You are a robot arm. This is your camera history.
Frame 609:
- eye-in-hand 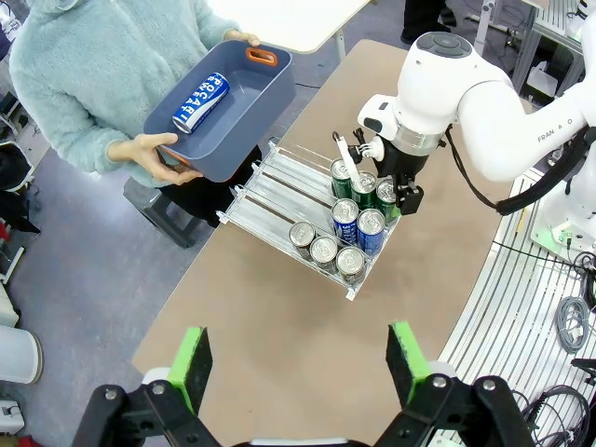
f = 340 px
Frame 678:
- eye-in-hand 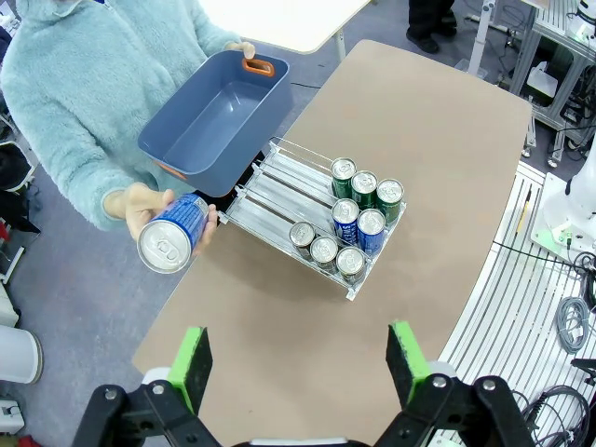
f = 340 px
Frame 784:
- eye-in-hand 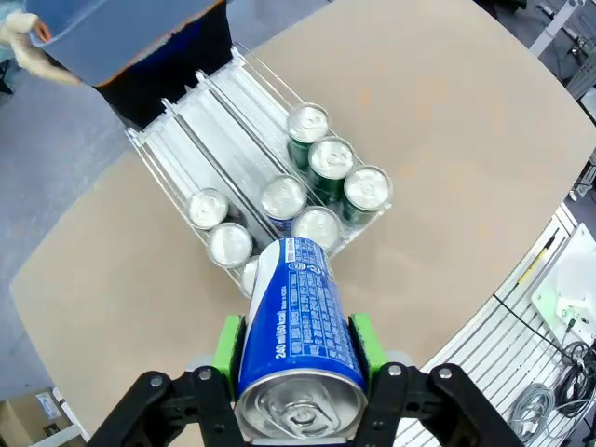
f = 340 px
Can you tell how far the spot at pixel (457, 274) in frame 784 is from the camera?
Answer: 18.7 inches.
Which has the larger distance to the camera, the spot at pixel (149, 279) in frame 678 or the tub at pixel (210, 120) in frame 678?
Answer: The spot at pixel (149, 279) in frame 678.
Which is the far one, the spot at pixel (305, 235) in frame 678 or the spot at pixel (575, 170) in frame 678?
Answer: The spot at pixel (575, 170) in frame 678.
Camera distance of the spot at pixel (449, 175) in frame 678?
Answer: 29.8 inches.
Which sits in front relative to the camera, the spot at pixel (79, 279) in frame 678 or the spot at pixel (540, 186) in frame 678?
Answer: The spot at pixel (540, 186) in frame 678.
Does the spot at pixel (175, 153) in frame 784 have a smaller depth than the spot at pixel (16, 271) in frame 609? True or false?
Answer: True.
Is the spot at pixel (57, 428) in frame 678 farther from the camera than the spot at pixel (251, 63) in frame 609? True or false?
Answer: True.
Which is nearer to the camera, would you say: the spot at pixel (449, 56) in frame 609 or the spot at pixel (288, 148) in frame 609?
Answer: The spot at pixel (449, 56) in frame 609.
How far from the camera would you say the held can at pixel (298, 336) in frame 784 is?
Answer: 4.4 inches.
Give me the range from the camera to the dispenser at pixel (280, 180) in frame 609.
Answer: 32.6 inches.
